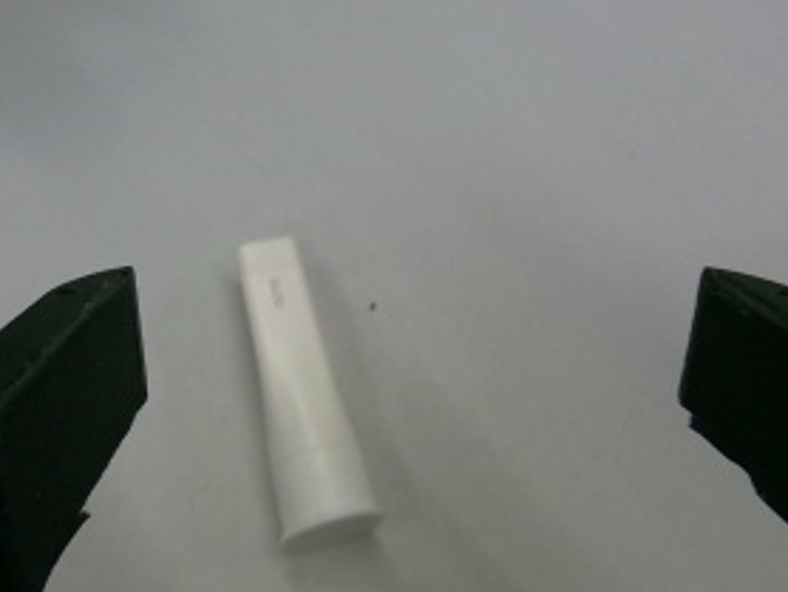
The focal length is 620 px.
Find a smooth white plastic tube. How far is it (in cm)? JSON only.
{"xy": [330, 514], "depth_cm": 14.8}
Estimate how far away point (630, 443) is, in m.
0.184
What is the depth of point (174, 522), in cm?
16.3
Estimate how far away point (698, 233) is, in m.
0.234
